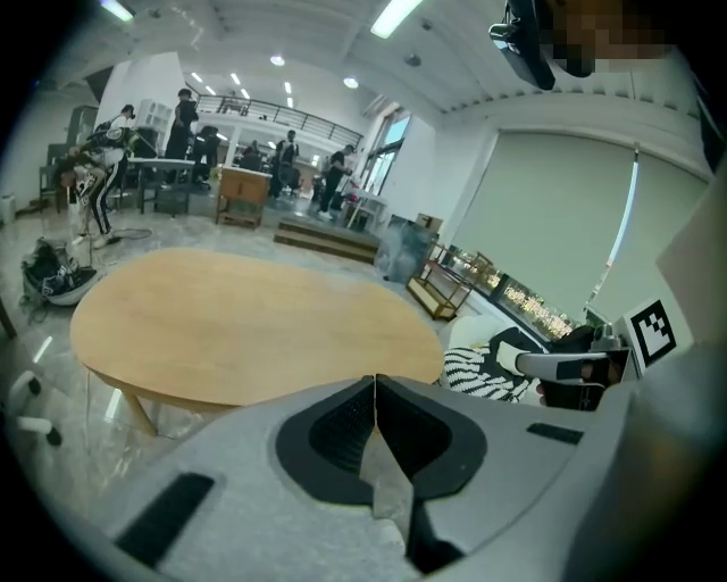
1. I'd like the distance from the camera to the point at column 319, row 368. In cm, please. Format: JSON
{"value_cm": 29}
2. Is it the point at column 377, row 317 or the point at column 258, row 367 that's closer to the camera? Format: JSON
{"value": "point at column 258, row 367"}
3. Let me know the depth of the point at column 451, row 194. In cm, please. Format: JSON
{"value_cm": 201}
